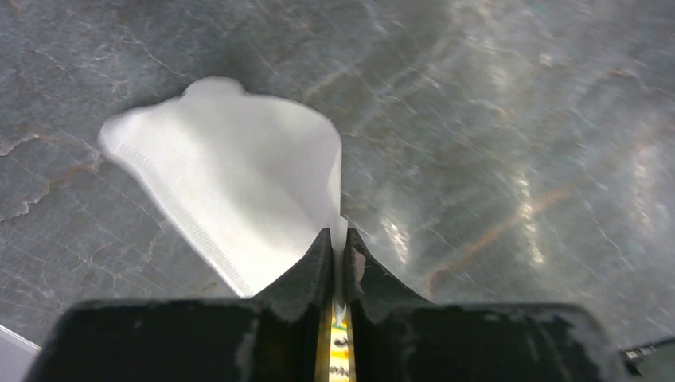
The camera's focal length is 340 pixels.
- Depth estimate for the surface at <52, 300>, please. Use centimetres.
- roughly 17.6 cm
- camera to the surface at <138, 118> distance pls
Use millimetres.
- roughly 123 mm
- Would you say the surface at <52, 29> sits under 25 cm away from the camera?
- yes
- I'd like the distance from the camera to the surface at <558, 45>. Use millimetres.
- roughly 118 mm
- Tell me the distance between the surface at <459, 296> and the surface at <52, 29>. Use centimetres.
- roughly 20.9 cm
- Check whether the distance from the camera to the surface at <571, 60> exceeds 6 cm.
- yes
